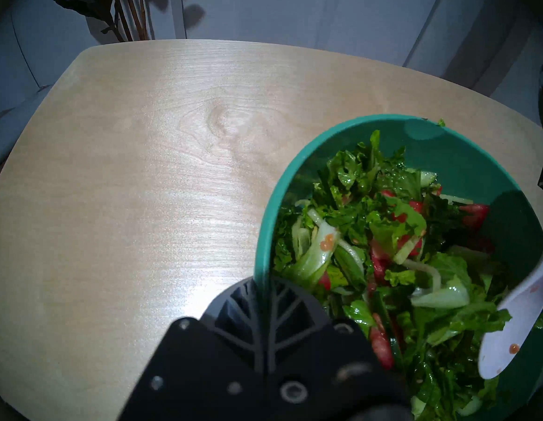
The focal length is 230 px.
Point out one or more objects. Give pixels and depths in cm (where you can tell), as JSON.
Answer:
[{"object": "teal-green bowl", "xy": [396, 124], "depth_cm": 15.3}, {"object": "pale pink spoon", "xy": [518, 314]}]

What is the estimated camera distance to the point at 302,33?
123.7 cm

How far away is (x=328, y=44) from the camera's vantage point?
1137mm

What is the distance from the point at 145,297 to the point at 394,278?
0.551 feet

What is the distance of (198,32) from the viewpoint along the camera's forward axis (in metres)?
1.217

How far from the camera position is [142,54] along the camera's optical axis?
29.2 cm

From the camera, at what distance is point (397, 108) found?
11.47 inches

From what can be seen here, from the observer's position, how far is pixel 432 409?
9.8 centimetres

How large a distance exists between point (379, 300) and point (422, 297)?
0.074 feet

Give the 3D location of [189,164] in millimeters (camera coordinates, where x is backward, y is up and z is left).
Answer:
(-215, 45, 79)

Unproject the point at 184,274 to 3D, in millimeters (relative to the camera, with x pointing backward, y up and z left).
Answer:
(-170, -49, 67)

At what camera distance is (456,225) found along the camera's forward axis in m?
0.151

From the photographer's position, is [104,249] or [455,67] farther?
[455,67]

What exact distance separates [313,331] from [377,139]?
13.5 cm

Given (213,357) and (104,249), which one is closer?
(213,357)

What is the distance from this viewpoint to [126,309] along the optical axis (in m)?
0.153

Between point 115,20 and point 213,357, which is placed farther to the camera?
point 115,20

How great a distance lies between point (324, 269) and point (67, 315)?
0.639ft
